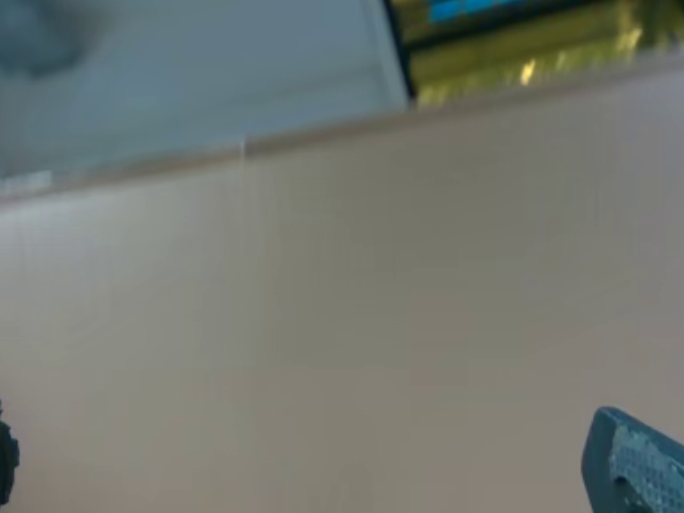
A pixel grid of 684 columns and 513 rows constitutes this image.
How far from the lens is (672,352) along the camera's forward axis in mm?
775

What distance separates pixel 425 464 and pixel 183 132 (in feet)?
7.310

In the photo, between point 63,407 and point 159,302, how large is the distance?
0.191m

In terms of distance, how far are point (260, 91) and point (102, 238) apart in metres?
1.999

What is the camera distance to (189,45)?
2653mm

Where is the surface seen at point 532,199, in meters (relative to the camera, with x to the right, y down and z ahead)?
(0.254, -0.077, 0.794)

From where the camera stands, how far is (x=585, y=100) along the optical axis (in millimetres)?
812

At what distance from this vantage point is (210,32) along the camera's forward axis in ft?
8.700

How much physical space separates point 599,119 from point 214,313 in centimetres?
58.9

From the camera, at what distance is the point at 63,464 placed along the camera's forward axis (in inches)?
29.52

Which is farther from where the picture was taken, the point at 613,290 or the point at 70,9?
the point at 70,9

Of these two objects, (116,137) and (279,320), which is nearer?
(279,320)

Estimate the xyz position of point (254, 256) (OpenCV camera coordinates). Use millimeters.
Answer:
(-120, 0, 778)

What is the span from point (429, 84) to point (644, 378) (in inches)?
82.79

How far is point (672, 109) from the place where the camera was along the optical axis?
2.662ft

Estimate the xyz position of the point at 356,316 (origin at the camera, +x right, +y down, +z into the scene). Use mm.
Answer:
(17, 79, 771)

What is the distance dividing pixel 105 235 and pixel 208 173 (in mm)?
167

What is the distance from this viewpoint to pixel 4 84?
2.686m

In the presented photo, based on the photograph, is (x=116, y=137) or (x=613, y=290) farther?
(x=116, y=137)

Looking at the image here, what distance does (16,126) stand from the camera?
267.7 cm

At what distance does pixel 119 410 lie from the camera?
757 millimetres
